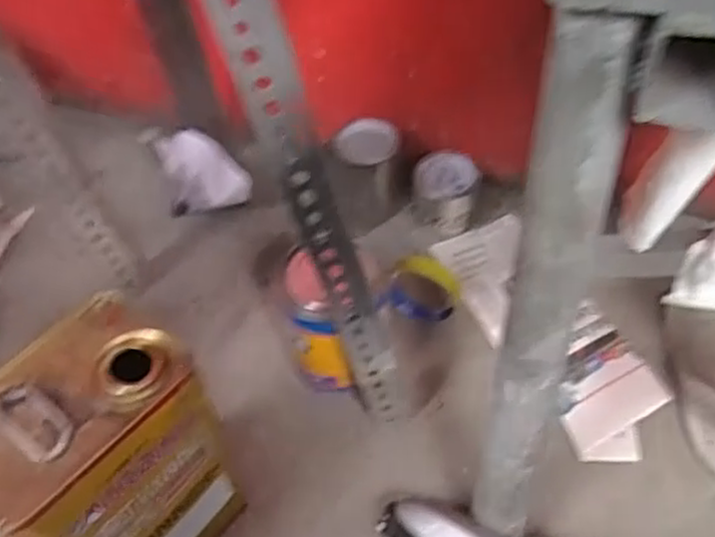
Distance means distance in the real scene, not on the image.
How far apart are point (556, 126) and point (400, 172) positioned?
519mm

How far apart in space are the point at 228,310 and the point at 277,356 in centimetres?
8.6

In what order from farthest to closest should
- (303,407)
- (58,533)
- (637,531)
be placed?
(303,407) > (637,531) > (58,533)

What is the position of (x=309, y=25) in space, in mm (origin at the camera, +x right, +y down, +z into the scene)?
(-54, -270, 880)

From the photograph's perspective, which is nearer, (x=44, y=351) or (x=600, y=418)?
(x=44, y=351)

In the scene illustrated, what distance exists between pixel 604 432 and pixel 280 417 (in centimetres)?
32.6

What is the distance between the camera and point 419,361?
2.629 feet

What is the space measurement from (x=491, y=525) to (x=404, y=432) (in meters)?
0.142

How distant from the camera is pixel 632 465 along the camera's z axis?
0.723 metres

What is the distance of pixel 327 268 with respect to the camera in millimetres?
617

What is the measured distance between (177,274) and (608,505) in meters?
0.538

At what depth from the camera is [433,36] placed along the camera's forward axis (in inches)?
33.53

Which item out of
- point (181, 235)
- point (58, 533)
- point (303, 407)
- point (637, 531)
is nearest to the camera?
point (58, 533)

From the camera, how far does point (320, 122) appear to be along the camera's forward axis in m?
0.944

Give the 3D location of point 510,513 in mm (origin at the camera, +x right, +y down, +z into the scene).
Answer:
(130, 209, 634)

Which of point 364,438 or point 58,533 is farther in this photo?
point 364,438

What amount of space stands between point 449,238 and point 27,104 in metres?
0.473

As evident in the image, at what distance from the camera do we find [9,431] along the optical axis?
490 millimetres

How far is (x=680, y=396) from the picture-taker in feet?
2.506

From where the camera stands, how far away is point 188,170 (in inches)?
37.08

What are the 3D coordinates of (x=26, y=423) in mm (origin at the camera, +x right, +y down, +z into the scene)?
(-219, 102, 496)

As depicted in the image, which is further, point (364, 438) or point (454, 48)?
point (454, 48)

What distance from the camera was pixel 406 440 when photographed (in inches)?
29.46
